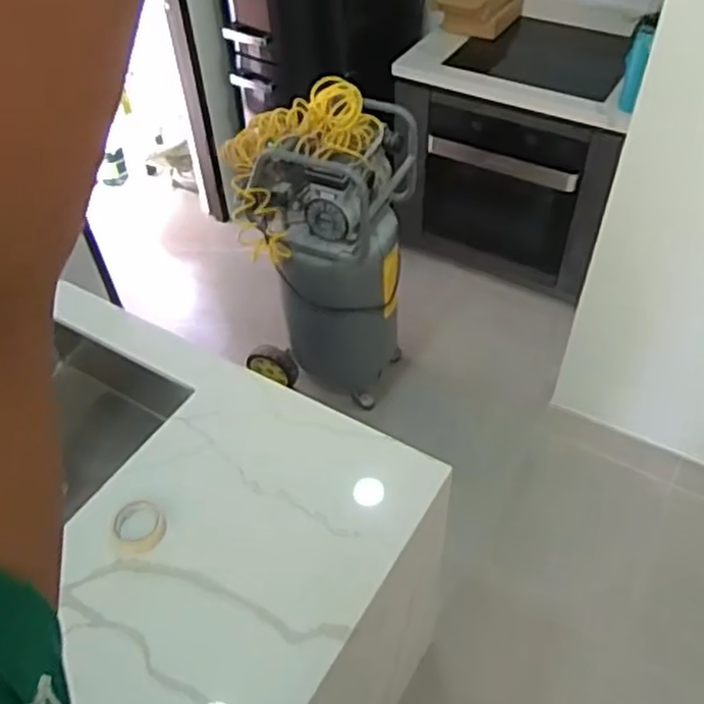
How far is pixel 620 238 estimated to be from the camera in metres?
2.014

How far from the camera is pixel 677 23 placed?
62.13 inches

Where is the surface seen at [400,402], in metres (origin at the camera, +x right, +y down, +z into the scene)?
(0.188, 0.196, 2.714)

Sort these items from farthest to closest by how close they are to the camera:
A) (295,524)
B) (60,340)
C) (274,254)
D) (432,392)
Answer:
1. (432,392)
2. (274,254)
3. (60,340)
4. (295,524)

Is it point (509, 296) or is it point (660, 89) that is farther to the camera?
point (509, 296)

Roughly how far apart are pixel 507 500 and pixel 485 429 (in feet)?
0.893

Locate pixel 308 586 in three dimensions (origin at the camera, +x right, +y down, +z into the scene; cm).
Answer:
(-7.8, 41.6, 125.6)

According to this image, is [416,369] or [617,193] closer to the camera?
[617,193]

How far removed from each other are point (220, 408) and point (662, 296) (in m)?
1.383

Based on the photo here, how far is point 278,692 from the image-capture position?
1141 mm

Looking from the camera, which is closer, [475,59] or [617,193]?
[617,193]

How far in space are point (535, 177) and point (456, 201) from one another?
321 mm

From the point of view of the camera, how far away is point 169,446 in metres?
1.423

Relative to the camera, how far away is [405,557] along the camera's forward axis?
129.7cm

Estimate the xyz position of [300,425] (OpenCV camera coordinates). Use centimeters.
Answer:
(-10.8, 15.2, 146.4)

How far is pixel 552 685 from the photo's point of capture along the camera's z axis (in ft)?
6.569

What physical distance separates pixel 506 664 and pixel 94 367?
1.460 metres

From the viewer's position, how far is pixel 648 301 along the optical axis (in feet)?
7.019

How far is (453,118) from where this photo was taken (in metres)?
2.575

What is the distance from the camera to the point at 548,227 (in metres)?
2.716

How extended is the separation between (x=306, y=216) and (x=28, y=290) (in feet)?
6.013

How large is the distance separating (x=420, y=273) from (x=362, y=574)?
1.826m

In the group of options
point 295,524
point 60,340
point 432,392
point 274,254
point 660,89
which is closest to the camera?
point 295,524
